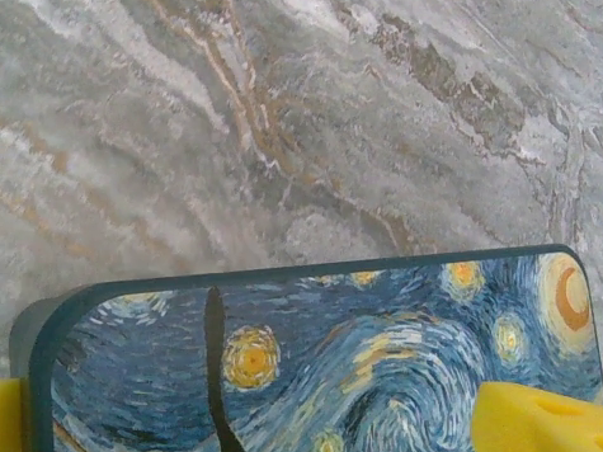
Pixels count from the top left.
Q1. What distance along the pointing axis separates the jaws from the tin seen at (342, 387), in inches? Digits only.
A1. 0.5

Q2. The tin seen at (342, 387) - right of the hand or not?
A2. Yes.

